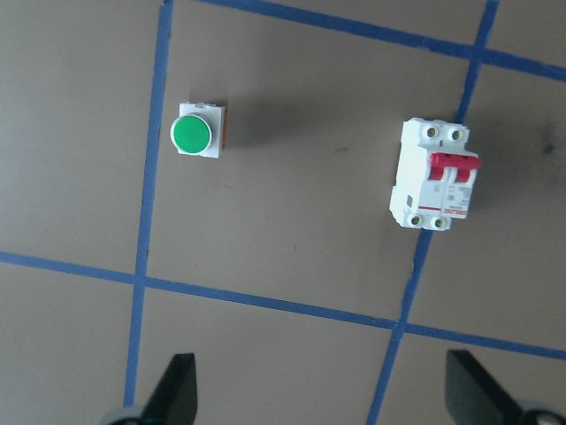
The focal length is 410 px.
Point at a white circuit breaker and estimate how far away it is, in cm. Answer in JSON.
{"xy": [437, 187], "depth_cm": 27.5}
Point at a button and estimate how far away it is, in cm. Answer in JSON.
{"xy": [200, 134], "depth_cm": 27.1}
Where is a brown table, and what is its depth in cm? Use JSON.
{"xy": [292, 249], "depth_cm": 35.7}
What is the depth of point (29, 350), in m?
0.39
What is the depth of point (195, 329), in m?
0.38
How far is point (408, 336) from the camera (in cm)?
37.8
